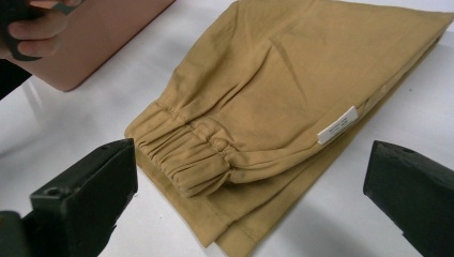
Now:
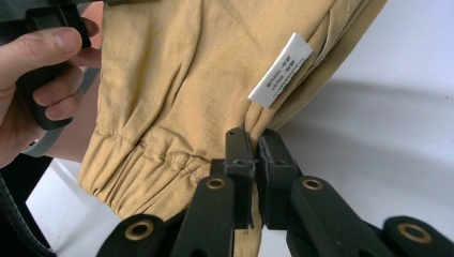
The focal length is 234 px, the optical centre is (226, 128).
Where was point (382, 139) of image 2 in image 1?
hidden
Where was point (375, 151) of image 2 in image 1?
hidden
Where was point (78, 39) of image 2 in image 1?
out of view
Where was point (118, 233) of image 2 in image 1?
on the gripper
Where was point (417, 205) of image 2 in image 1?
[347, 180]
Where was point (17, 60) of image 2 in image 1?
out of view
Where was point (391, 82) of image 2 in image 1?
hidden
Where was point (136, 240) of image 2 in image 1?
on the gripper
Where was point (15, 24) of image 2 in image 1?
out of view
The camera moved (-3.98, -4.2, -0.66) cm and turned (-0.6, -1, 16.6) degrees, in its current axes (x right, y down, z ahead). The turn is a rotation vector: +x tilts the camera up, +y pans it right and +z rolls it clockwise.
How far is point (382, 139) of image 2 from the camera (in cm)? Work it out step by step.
Match in image 1: hidden, so can't triangulate
Depth by eye: about 17.5 cm
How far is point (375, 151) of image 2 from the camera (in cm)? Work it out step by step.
Match in image 1: hidden, so can't triangulate
Depth by eye: about 17.4 cm
